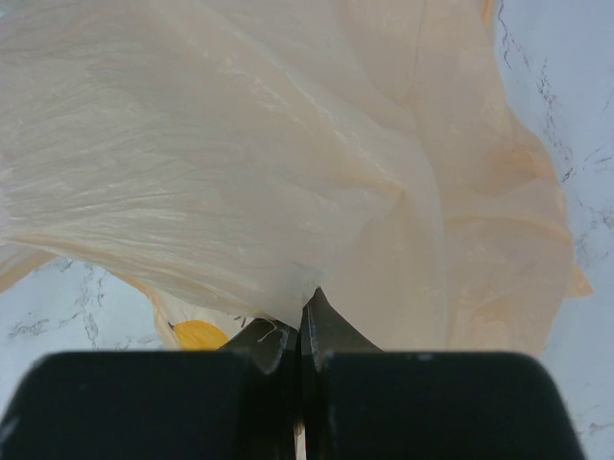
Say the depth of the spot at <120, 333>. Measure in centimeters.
32.4 cm.

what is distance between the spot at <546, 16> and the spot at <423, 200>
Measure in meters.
0.189 m.

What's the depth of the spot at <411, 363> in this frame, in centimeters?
3.3 cm.

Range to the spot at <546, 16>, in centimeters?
29.7 cm.

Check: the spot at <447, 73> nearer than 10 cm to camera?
No.

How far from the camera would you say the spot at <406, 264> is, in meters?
0.262 m.

